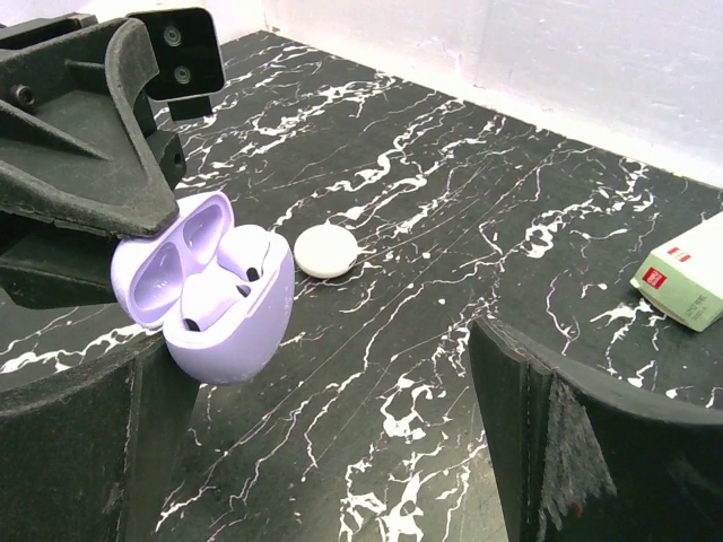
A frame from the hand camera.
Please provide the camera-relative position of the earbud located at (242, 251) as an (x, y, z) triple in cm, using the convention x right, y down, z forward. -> (-3.4, -0.7, 12.7)
